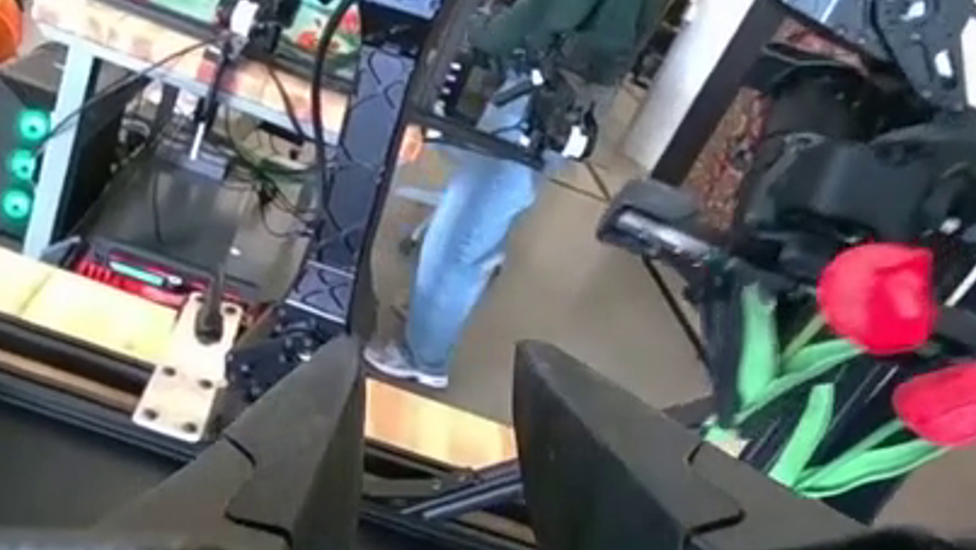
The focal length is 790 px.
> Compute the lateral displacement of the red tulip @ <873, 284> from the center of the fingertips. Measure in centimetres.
Right by 21.5 cm.
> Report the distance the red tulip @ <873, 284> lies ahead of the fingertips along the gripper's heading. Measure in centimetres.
Approx. 23.0 cm.
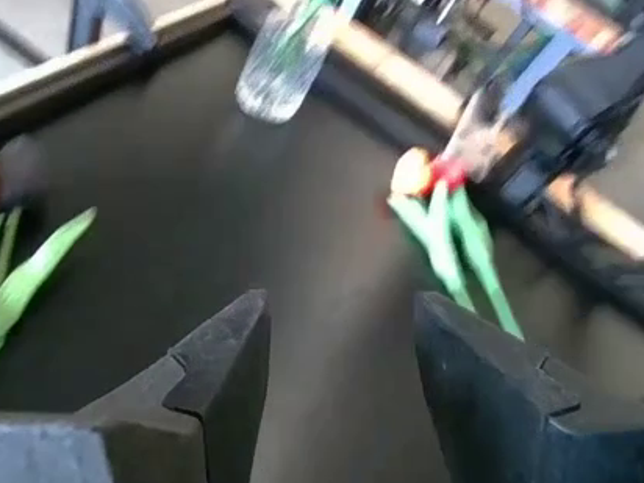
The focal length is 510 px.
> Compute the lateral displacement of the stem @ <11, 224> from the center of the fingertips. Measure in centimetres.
Left by 18.7 cm.
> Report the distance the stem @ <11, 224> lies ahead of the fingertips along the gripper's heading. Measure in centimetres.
Approx. 19.1 cm.
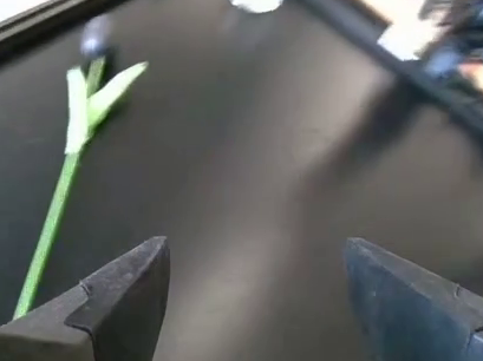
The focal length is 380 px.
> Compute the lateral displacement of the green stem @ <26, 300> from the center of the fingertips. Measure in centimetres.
Left by 15.7 cm.
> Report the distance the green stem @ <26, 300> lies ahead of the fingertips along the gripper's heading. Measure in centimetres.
Approx. 13.6 cm.
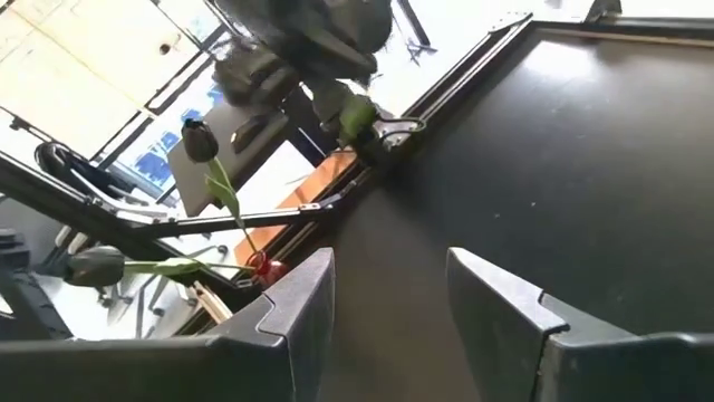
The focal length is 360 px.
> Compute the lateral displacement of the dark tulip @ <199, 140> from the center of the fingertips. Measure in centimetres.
Left by 18.3 cm.
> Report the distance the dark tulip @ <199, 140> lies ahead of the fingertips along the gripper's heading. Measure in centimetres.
Approx. 27.8 cm.
